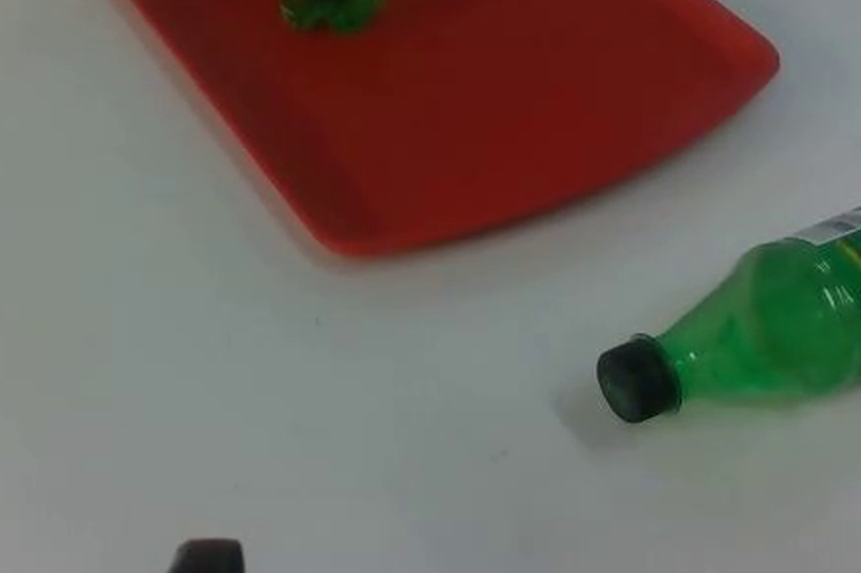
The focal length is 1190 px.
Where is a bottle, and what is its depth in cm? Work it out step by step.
Pixel: (795, 328)
Edges: (736, 268), (787, 400)
Size in pixels = √((787 - 736)² + (400 - 268)²) = 142 px
Actual size ≈ 5.4 cm
Distance = focal length · actual size / size in pixels = 1190 · 5.4 / 142 = 45.3 cm
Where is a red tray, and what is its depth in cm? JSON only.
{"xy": [538, 61], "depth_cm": 61.1}
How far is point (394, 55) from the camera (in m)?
0.62
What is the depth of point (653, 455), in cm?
46.2
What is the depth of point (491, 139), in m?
0.57
